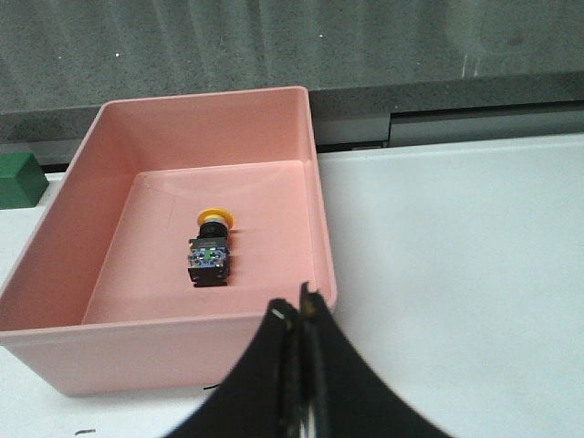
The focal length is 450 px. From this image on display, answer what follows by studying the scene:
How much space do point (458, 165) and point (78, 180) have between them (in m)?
0.429

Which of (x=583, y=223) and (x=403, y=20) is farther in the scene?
(x=403, y=20)

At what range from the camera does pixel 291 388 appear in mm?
79

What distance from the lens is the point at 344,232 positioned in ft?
1.592

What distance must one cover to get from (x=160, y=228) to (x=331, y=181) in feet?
0.688

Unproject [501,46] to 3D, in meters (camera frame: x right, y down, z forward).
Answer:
(0.272, -0.207, 0.582)

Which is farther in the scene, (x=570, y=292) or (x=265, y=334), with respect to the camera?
(x=570, y=292)

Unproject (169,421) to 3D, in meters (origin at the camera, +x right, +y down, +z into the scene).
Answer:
(-0.092, 0.163, 0.347)

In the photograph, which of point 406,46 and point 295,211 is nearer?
point 295,211

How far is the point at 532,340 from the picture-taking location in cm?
37.7

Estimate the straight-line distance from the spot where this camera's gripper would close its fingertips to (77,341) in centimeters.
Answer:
24.3

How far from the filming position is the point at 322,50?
612 millimetres

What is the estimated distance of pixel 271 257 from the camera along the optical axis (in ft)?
1.514

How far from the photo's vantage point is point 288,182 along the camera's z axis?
1.806 feet

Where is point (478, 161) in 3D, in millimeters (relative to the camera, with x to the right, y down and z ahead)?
(234, -57, 558)

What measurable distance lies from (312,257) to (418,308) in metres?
0.113

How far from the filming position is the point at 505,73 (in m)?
0.529

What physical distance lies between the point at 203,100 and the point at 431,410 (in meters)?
0.390

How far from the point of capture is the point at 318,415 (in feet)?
0.219

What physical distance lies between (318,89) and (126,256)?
0.287 meters

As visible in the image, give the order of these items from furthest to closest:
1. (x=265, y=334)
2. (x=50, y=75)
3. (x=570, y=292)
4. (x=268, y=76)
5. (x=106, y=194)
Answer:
(x=50, y=75) → (x=268, y=76) → (x=106, y=194) → (x=570, y=292) → (x=265, y=334)

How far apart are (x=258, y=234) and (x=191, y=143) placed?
0.155m

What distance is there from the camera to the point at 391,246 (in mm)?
465

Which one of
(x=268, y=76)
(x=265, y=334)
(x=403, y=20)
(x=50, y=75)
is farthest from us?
(x=403, y=20)

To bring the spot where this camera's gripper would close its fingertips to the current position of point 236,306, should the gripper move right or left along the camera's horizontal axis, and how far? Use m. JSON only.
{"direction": "left", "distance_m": 0.052}

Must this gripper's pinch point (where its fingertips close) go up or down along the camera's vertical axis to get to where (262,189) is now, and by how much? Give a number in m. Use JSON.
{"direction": "up", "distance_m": 0.055}

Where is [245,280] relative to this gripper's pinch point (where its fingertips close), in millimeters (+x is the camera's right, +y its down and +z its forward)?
(-45, 39, 325)
